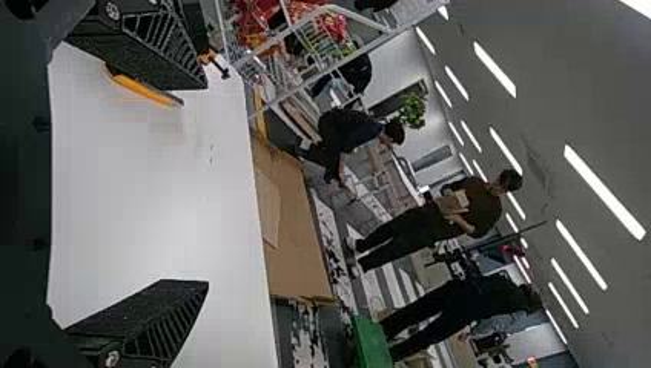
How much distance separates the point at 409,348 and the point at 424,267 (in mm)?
3824

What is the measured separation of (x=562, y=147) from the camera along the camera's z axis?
4281mm

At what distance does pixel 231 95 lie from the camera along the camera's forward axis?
0.877 m

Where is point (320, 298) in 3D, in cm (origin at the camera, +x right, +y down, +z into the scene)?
(-7.3, 80.0, 230.0)

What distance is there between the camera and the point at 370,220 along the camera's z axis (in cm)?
513.5

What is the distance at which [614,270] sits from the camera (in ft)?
14.831

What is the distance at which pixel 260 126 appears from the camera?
2.897m

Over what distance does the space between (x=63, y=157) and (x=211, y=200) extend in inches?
9.53

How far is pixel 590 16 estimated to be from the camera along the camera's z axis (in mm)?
2662

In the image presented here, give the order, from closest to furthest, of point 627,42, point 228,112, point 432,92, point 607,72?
point 228,112, point 627,42, point 607,72, point 432,92

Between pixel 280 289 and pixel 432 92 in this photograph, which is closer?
pixel 280 289

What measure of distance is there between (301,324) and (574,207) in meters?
4.675

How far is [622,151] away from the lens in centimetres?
307.3

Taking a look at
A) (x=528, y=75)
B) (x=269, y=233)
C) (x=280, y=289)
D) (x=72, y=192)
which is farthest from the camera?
(x=528, y=75)

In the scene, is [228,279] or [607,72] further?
[607,72]

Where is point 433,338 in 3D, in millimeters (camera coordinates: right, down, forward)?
(943, 1428, 3039)

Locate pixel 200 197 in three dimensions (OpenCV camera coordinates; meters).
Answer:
(-0.227, 0.025, 0.580)

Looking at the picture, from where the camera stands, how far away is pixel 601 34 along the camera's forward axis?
2643mm

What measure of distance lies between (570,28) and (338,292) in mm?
3136

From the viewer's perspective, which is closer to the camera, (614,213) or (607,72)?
(607,72)

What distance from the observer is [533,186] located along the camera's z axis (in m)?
6.150

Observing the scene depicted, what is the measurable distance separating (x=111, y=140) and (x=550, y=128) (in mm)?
5088

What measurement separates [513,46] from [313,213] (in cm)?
342.7
